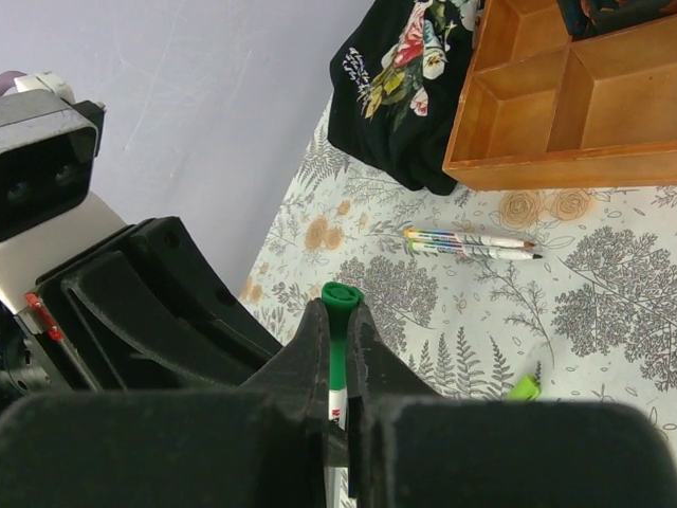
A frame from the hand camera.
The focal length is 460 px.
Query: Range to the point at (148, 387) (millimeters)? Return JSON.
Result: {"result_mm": 179}
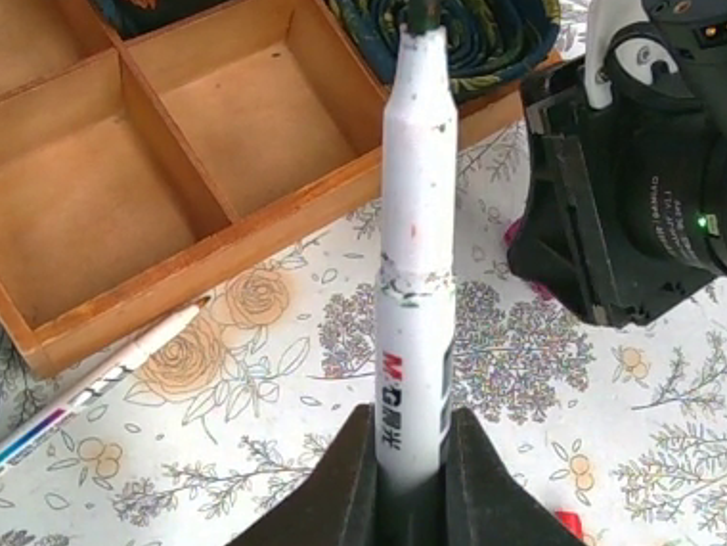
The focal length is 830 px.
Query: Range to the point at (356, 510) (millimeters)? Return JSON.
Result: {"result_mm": 94}
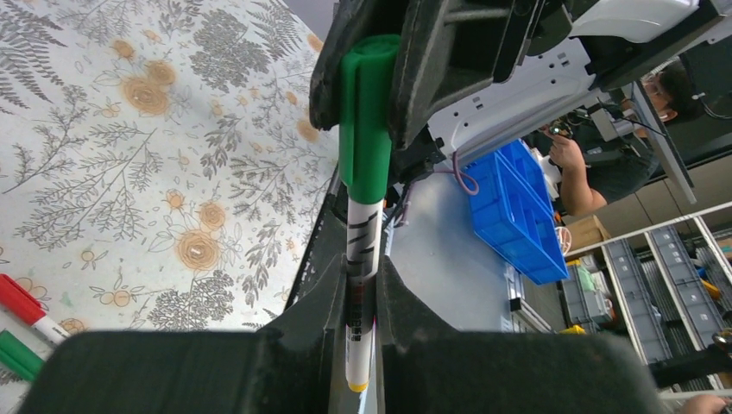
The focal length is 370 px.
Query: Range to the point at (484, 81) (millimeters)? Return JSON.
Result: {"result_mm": 130}
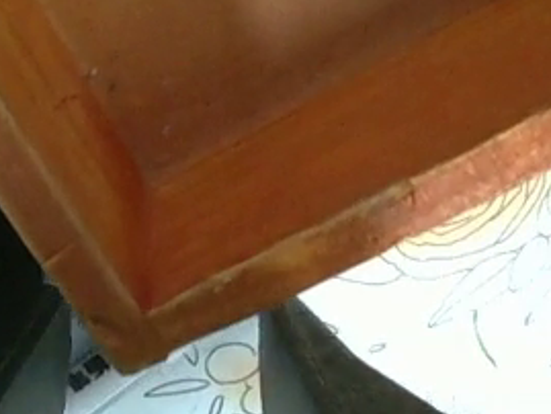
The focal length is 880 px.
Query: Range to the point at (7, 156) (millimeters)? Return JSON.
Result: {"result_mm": 91}
